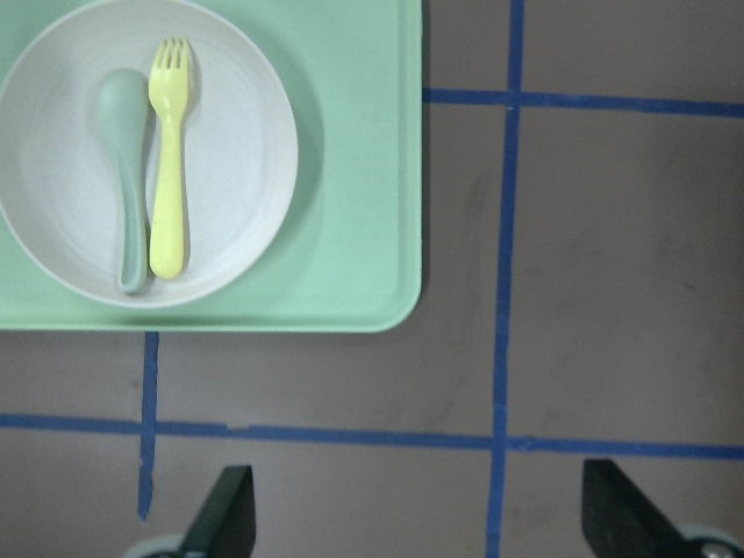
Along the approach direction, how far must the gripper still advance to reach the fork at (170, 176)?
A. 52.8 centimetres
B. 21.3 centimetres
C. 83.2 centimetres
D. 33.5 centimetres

B

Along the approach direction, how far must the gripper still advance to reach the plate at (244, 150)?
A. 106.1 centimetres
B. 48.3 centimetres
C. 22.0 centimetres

C

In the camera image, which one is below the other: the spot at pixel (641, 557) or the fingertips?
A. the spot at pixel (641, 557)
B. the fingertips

A

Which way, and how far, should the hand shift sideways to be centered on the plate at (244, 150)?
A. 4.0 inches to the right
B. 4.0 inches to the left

B

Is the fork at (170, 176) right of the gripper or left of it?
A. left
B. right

A

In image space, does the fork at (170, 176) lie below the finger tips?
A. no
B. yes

A

